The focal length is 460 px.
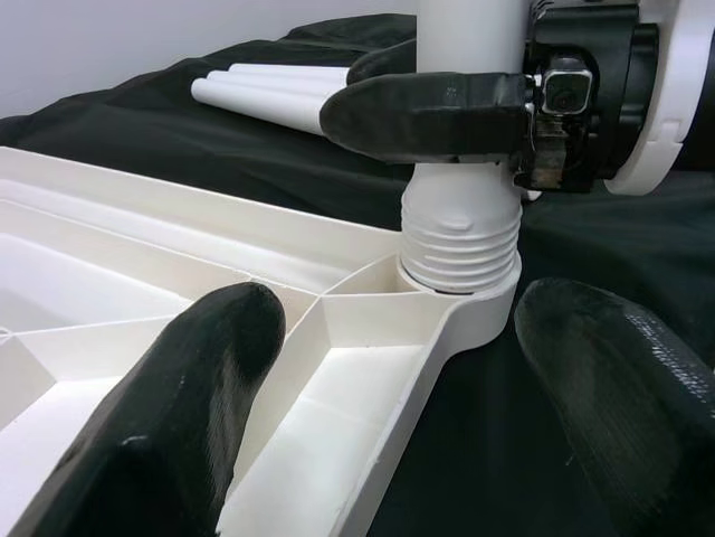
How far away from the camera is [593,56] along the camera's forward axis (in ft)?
0.427

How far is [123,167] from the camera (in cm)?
34.2

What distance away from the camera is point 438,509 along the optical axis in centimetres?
15.2

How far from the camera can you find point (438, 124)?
0.139 meters

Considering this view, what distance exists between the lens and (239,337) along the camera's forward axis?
8.1 centimetres

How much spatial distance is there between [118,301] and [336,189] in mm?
147

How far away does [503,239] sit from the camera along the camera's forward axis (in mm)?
187

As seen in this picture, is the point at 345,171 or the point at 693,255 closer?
the point at 693,255

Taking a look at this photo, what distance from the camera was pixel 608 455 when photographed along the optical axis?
0.070 meters

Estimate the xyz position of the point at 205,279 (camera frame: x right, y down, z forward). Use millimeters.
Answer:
(-80, 7, 230)

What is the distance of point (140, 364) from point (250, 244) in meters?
0.207

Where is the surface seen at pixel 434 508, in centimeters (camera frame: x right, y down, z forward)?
(2.4, 8.2, 15.2)

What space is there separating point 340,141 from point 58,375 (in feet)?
0.528

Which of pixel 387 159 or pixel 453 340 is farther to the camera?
pixel 453 340

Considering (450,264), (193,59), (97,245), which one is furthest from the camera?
(193,59)

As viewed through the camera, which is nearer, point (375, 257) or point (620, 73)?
point (620, 73)

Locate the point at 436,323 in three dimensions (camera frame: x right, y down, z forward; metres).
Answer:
(0.032, 0.025, 0.195)

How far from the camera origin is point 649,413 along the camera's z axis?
62 mm

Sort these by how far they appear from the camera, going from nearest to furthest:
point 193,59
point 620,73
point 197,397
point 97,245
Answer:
point 197,397 < point 620,73 < point 97,245 < point 193,59

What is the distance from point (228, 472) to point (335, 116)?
0.117 metres

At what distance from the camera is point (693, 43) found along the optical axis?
120 mm

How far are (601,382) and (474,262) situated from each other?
0.391 ft

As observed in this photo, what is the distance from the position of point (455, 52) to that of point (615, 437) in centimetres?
12.1
